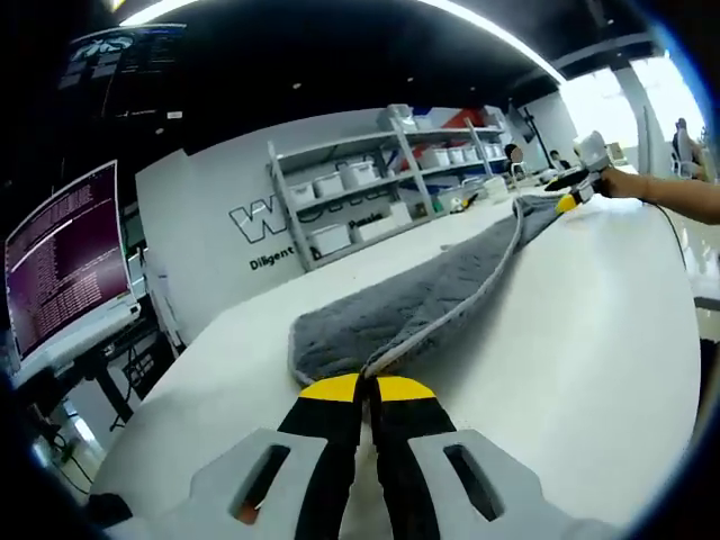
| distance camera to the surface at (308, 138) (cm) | 273.2 |
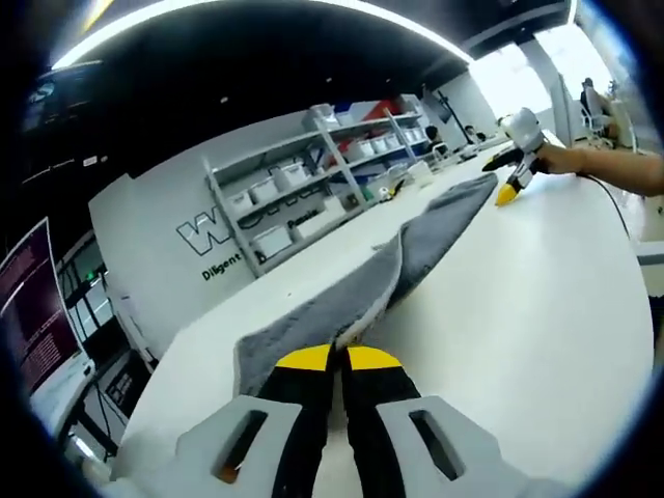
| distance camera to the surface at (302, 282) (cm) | 53.9 |
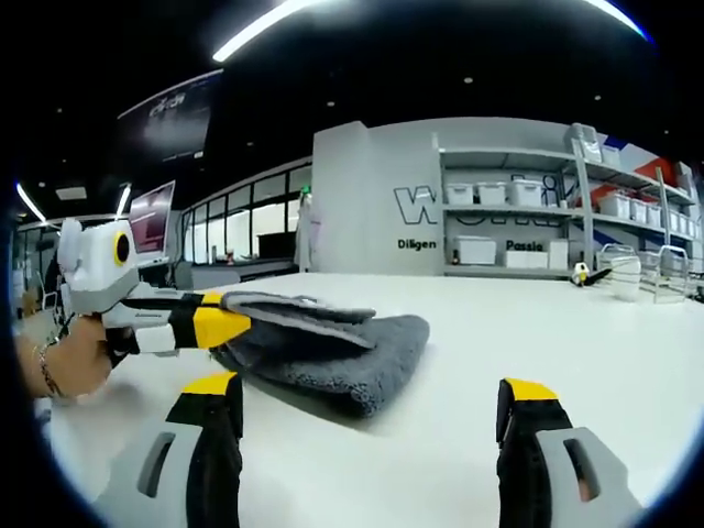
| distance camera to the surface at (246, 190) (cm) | 446.0 |
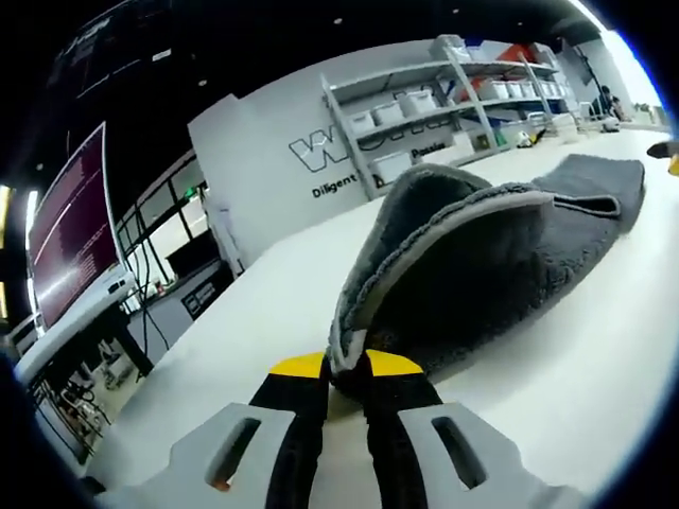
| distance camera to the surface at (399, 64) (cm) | 214.7 |
